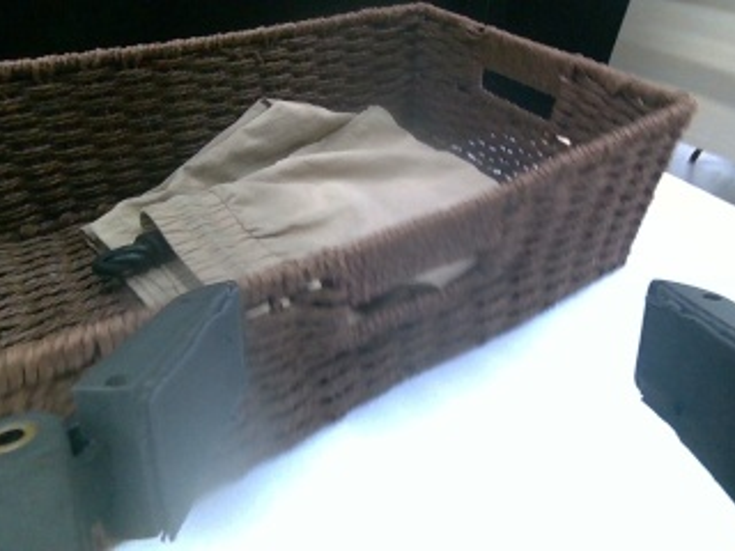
At what distance from the camera does point (x=212, y=297) appear?
3.6 inches.

Which is nearer to the camera, would you say: point (x=678, y=251) or point (x=249, y=425)?
Point (x=249, y=425).

Depth to point (x=717, y=508), please.
8.6 inches.

Nearer to camera: point (x=460, y=33), or point (x=285, y=464)?
Point (x=285, y=464).

Find the depth of point (x=159, y=487).
2.7 inches.

What's the length of the vector from point (x=678, y=251) to point (x=212, y=297)?
14.7 inches.

